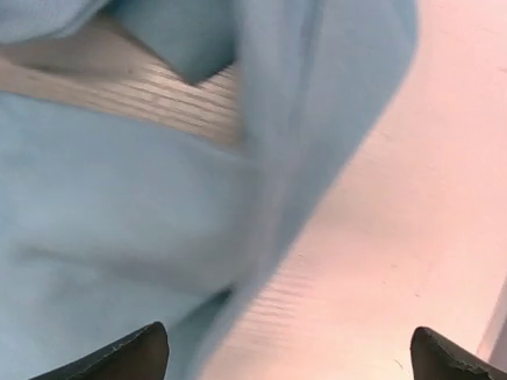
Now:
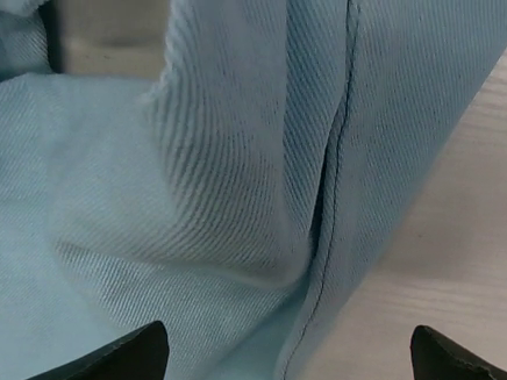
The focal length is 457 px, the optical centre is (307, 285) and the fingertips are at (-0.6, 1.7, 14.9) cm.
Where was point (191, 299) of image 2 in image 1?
[123, 303]
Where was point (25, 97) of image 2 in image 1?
out of view
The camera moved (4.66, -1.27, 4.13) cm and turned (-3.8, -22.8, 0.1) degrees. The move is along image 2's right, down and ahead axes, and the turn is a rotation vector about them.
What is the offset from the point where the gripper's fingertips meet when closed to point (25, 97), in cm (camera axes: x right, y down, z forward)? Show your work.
Same point in image 1: out of view, so can't triangulate
Depth: about 16.9 cm
Right of the camera: about -10.6 cm
Down from the camera: about -7.1 cm
Offset = (right, down, depth) - fingertips = (-10.6, -7.1, 16.9) - (-0.6, 1.7, 14.9) = (-10.0, -8.8, 2.0) cm
If I closed now, would that point be between the fingertips? no
